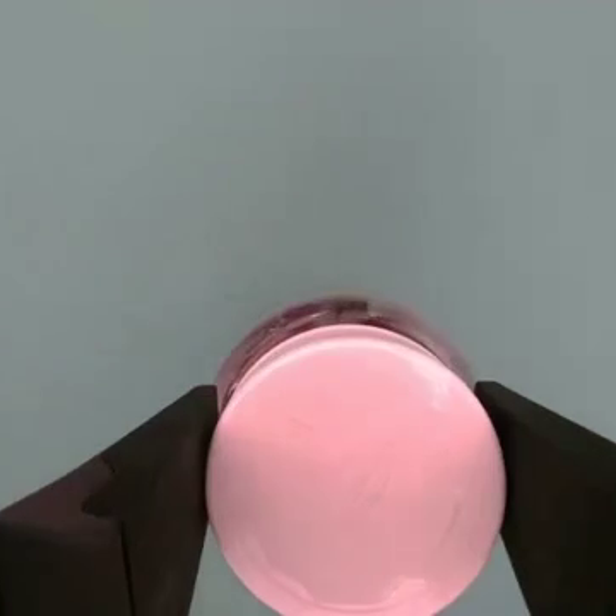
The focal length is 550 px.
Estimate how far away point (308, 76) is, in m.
0.233
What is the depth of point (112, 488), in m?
0.064
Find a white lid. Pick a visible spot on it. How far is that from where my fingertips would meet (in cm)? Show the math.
Where the fingertips would meet: at (342, 404), depth ~ 10.9 cm
White lid: at (356, 471), depth ~ 8.5 cm
Forward = object depth - fingertip depth = 8.5 - 10.9 = -2.4 cm
Right of the fingertips ~ 0.0 cm
Down from the fingertips ~ 0.6 cm
Distance = sqrt(forward**2 + right**2 + down**2) = sqrt((-2.4)**2 + 0.0**2 + 0.6**2) = 2.5 cm
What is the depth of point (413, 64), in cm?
23.3
